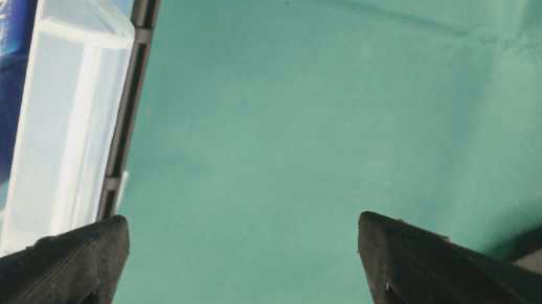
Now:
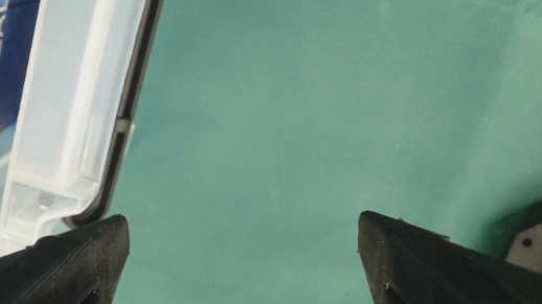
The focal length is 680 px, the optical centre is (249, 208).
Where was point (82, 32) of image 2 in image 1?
[66, 111]
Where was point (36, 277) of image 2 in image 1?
on the gripper
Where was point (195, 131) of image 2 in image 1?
[187, 175]
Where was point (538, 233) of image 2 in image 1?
[528, 263]
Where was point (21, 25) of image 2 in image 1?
[13, 87]
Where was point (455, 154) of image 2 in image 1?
[443, 188]
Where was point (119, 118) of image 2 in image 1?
[109, 176]
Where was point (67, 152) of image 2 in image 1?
[56, 222]
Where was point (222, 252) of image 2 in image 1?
[219, 291]
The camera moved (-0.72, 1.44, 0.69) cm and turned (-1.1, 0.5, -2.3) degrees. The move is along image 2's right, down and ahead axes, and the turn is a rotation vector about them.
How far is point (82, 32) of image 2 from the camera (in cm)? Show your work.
Match in image 1: (66, 111)
Lens distortion: small
Corrected for the turn = (66, 111) rotated by (1.1, -0.5, 2.3) degrees = (63, 90)
Disparity in y = 90 - 32 = 58 px
Pixels from centre = 90 - 208 = -118 px
Depth = (focal length * move down - pixels from centre * move ahead) / disparity = (680 * 1.44 - (-118) * 0.69) / 58 = (979.2 - (-81.42)) / 58 = 1060.62 / 58 = 18.3 cm
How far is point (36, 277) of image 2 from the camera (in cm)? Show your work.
Match in image 1: it moves with the camera, so can't triangulate
Estimated depth ~ 10.8 cm
